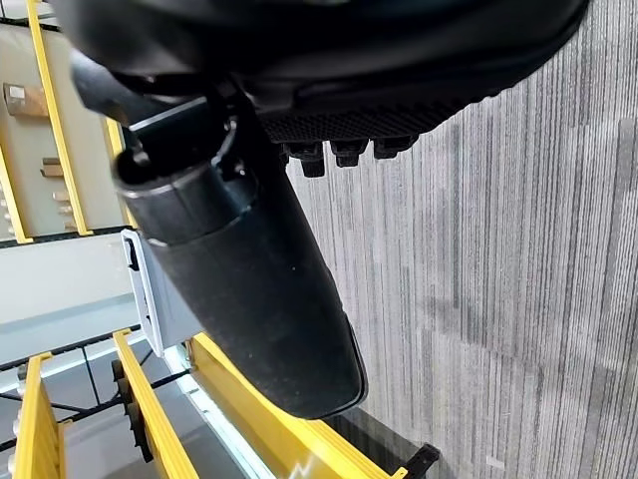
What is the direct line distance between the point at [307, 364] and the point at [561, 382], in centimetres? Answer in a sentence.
The direct distance between the point at [307, 364] and the point at [561, 382] works out to 71.2 centimetres.
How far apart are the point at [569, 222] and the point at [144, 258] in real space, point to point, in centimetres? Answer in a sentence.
Measured in 3D, the distance from the point at [569, 222] to the point at [144, 258] is 129.5 centimetres.
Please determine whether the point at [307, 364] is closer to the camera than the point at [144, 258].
Yes
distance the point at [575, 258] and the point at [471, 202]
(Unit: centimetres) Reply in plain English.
Straight-line distance, the point at [575, 258] to the point at [471, 202]: 20.5 centimetres.
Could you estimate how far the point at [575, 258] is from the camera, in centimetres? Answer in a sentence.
The range from the camera to the point at [575, 258] is 52.0 centimetres.
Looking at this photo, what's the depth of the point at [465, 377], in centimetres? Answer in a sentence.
The camera is separated from the point at [465, 377] by 72.3 centimetres.
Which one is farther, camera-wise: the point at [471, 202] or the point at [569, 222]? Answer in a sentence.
Of the point at [471, 202] and the point at [569, 222], the camera is farther from the point at [471, 202].
